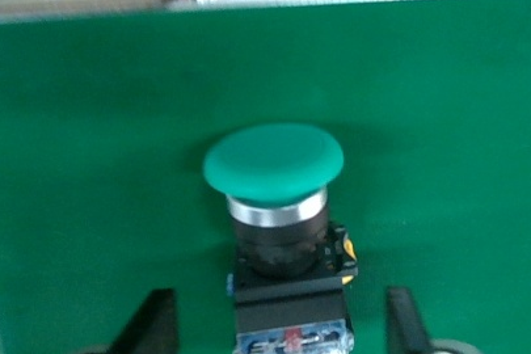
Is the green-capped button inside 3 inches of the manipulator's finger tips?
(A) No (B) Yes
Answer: (B)
